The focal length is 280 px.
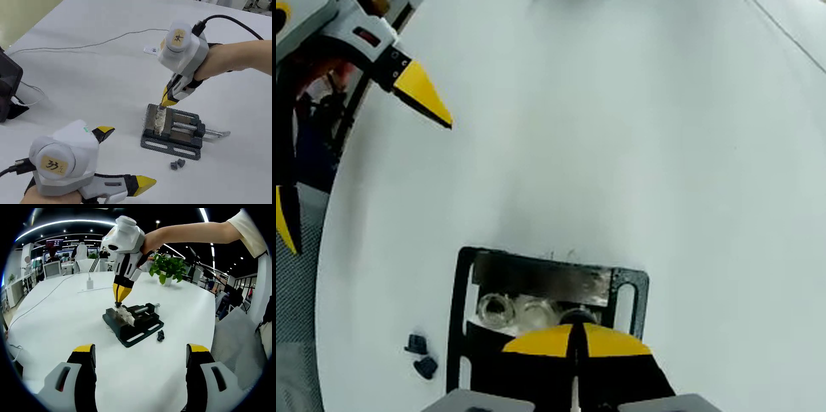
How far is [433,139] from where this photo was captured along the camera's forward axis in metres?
0.236

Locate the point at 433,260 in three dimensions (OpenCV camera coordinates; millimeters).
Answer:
(-94, 44, 209)

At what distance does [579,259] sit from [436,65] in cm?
24.4

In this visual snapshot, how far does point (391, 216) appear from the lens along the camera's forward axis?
223mm

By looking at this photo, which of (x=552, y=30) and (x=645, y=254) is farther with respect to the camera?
(x=552, y=30)

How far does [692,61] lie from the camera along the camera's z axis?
0.223 m

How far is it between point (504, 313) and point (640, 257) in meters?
0.101

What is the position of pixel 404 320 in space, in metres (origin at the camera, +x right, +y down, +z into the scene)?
(-0.124, 0.097, 0.200)

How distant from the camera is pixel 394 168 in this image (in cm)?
23.5

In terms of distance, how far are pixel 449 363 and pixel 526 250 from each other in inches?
4.36

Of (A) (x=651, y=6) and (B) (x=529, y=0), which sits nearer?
(A) (x=651, y=6)

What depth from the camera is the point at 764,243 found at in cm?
17.8

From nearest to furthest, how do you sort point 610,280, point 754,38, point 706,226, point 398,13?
point 610,280, point 706,226, point 754,38, point 398,13

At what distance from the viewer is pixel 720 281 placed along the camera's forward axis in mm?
178

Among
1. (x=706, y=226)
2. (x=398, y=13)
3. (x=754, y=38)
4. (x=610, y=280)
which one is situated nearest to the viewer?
(x=610, y=280)

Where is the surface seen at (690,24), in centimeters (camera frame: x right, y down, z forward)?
(15.1, -19.9, 23.6)

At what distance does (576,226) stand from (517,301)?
0.074 m

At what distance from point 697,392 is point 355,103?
67.48 inches

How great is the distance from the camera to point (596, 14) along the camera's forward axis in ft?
0.822

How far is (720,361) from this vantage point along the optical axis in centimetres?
16.2

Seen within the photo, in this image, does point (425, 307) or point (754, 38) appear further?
point (754, 38)

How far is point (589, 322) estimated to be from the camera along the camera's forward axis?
0.127m

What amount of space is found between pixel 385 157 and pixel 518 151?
13.7cm
